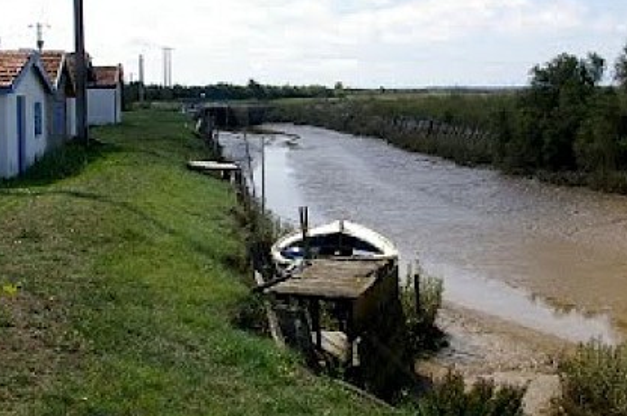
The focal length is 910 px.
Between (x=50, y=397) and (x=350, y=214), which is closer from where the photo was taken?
(x=50, y=397)

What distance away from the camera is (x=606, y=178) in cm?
3633

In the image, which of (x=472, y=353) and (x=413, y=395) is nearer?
(x=413, y=395)

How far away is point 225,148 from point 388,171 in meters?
11.9

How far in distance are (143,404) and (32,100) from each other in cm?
1815

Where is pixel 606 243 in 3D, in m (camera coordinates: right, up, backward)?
(8.24, -0.98, -25.69)

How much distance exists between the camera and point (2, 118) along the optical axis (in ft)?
67.5

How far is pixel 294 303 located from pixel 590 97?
3218cm

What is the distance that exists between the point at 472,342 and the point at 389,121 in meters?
58.2

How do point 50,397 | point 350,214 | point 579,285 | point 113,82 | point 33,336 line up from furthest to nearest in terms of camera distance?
point 113,82, point 350,214, point 579,285, point 33,336, point 50,397

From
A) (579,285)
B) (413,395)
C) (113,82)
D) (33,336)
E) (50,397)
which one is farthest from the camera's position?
(113,82)

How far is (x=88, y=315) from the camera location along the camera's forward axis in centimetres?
971

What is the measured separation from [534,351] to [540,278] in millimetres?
6540

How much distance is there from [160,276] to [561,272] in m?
12.4

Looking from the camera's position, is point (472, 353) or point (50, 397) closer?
point (50, 397)

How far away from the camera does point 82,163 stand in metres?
24.9

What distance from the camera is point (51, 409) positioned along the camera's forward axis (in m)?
6.99

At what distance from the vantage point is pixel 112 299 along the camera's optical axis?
10657 mm

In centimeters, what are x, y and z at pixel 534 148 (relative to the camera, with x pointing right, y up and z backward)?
(1059, 286, -4351)

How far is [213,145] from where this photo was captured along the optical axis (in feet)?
144

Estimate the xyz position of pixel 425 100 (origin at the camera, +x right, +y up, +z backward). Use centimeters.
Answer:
(938, 901, -7544)

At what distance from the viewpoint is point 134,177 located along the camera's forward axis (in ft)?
72.8

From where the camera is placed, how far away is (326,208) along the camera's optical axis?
105 ft
